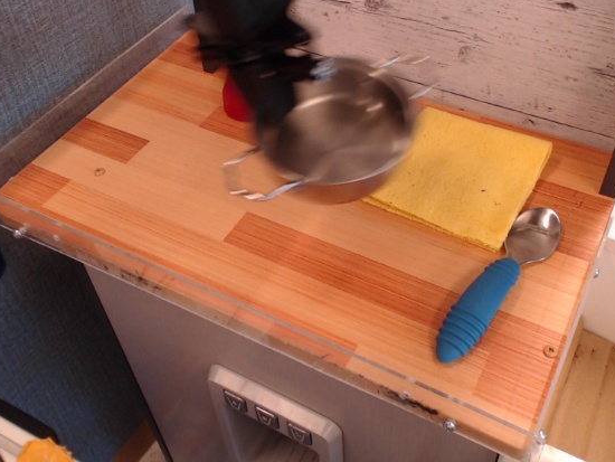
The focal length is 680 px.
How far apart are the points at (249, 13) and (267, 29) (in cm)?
1.3
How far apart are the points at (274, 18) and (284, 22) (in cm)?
1.1
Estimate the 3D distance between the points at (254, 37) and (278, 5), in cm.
3.0
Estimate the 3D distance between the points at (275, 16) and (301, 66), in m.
0.034
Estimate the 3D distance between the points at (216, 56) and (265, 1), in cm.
6.0
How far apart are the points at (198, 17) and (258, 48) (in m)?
0.047
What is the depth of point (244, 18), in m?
0.383
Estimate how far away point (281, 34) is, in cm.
38.0
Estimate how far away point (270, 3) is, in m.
0.396
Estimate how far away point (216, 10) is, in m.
0.387
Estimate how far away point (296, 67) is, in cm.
39.5
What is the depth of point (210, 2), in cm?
38.5
